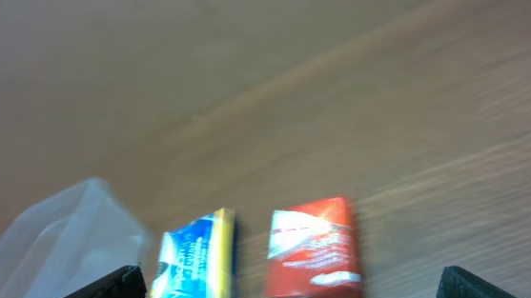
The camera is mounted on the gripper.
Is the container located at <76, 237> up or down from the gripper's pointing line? down
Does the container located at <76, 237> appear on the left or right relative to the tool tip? left
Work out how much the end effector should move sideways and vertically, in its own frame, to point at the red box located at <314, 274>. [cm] 2.0 centimetres right; 9.8 centimetres down
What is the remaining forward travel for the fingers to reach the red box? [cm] approx. 10.9 centimetres
